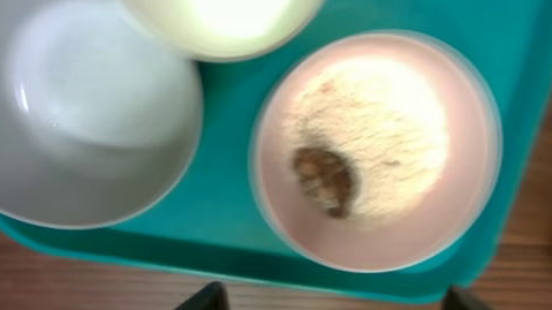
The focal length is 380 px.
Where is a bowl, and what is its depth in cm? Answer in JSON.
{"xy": [384, 247], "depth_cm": 23.6}
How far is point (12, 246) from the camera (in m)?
0.231
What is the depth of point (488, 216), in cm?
24.8
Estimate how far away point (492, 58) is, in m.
0.232
